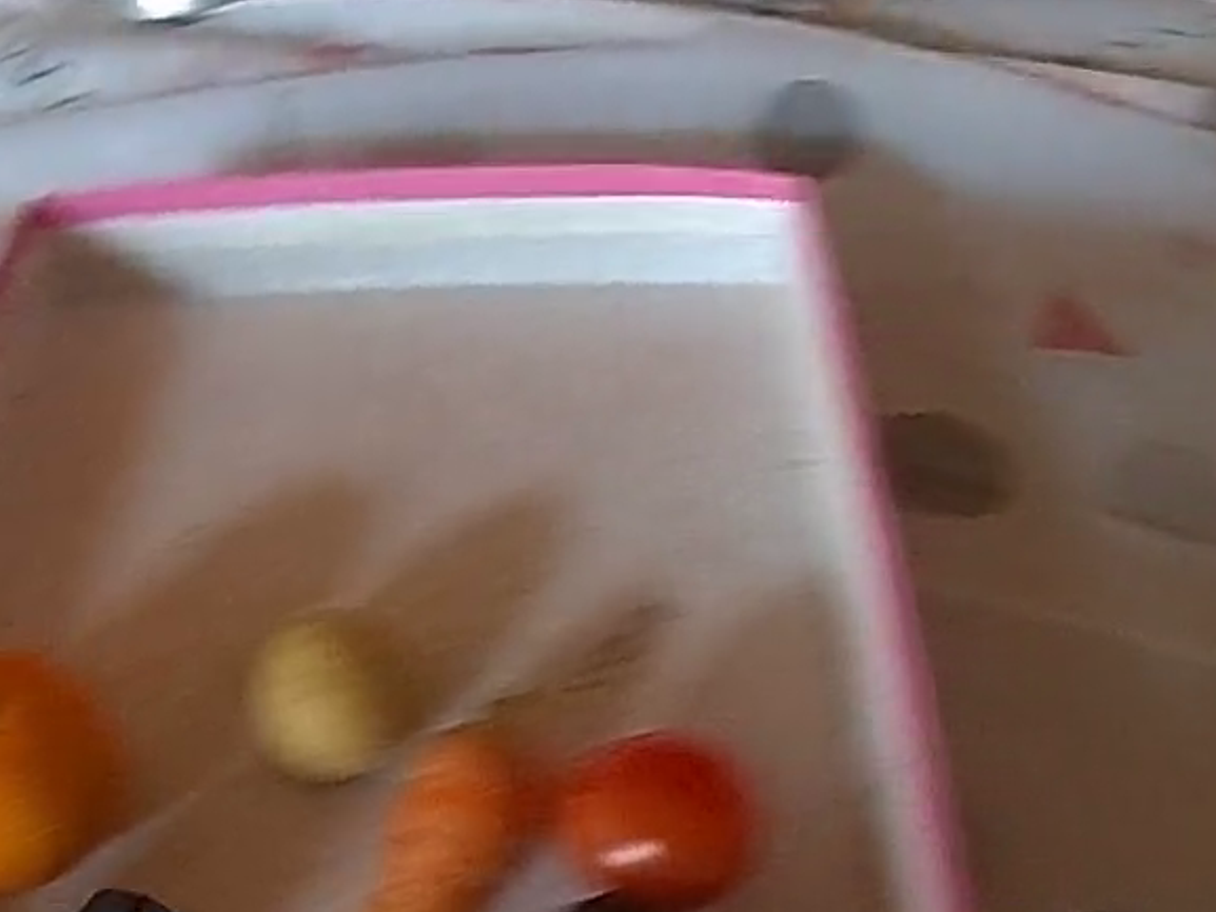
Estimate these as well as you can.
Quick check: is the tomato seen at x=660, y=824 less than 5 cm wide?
yes
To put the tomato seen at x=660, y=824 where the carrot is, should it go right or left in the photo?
left
